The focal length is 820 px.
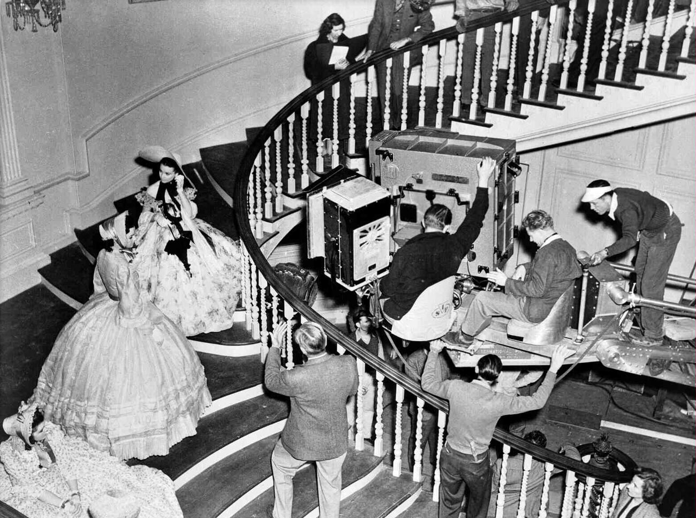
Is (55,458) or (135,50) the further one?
(135,50)

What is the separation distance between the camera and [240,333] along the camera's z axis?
5.87m

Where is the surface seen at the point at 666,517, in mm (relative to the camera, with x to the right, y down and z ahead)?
(1776, 1444, 4562)

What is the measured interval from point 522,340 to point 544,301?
0.37 m

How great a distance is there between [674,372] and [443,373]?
5.21 ft

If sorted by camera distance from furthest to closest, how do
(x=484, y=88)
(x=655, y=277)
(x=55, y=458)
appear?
(x=484, y=88)
(x=655, y=277)
(x=55, y=458)

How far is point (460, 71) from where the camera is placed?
664 centimetres

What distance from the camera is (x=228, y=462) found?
16.6 feet

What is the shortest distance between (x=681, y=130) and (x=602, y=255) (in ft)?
9.91

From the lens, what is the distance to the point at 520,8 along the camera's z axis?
6418 mm

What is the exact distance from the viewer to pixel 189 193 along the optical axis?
568cm

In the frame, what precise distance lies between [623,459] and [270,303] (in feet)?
9.42

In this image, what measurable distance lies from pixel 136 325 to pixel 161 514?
107 cm

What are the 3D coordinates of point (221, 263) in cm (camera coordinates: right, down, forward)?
(-91, 3, 585)

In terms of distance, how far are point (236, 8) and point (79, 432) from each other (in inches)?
179

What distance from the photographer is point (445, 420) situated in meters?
4.96

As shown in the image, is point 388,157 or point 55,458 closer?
point 55,458

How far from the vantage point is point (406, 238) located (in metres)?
5.75

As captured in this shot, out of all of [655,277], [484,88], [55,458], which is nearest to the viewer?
[55,458]

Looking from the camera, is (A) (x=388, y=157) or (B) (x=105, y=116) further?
(B) (x=105, y=116)

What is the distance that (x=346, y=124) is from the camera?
709 centimetres

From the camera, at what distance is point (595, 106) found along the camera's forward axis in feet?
21.6

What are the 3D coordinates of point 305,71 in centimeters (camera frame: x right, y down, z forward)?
(-40, -177, 775)
